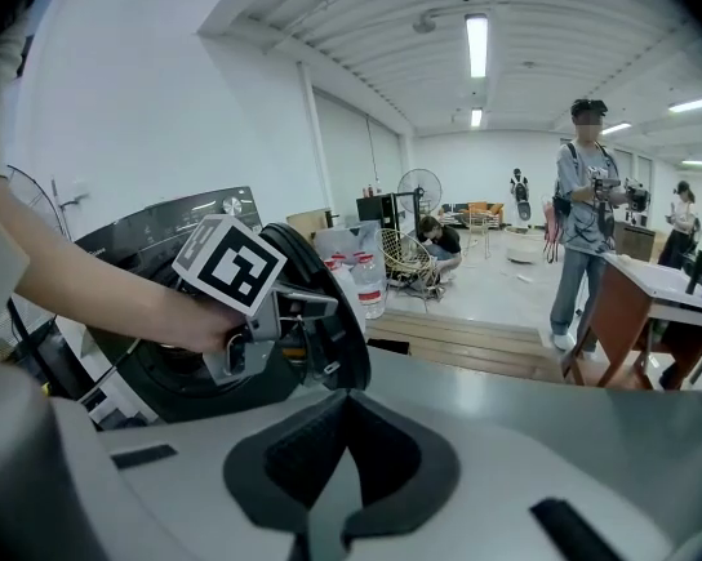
From the lens, the point at (x=502, y=262) is about 2.6 meters away.
Looking through the camera, the point at (x=407, y=341) is about 1.2 meters away.
The point at (x=431, y=274) sits 2.1 meters from the camera.
Measured in 3D, the distance from the point at (x=431, y=274) to the point at (x=346, y=188) is 1.8 meters.
